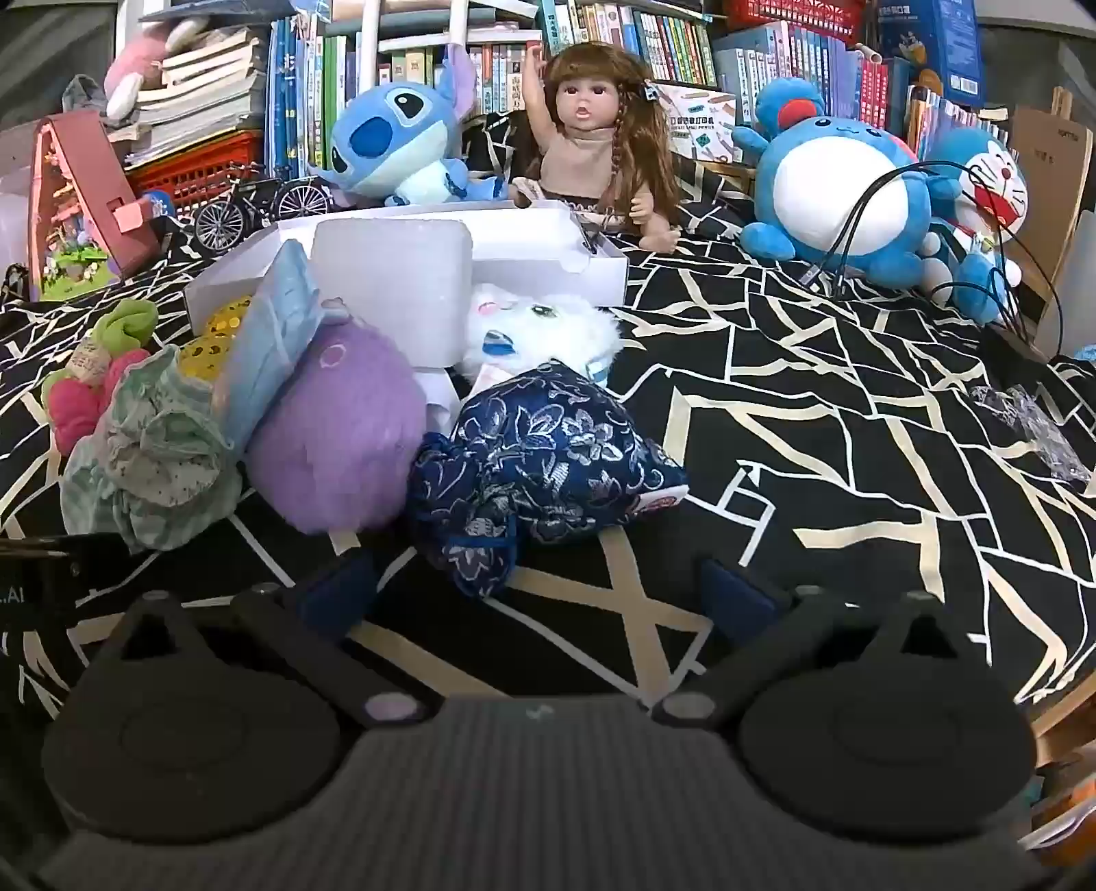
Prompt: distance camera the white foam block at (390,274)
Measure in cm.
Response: 18.0

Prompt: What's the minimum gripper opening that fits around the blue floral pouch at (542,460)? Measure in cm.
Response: 5.8

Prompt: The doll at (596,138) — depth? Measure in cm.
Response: 46.9

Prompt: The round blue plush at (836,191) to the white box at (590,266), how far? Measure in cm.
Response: 30.9

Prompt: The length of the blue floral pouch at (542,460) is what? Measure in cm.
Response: 8.4

